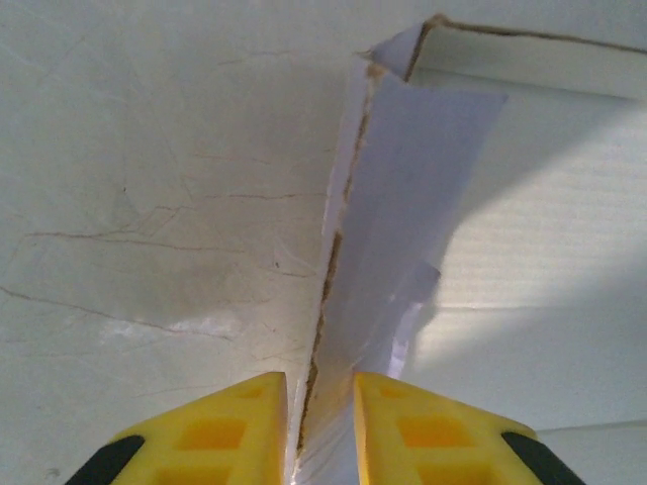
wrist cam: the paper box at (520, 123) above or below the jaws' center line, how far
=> 2 inches up
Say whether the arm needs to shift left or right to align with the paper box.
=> right
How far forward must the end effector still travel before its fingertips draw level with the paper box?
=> 2 inches
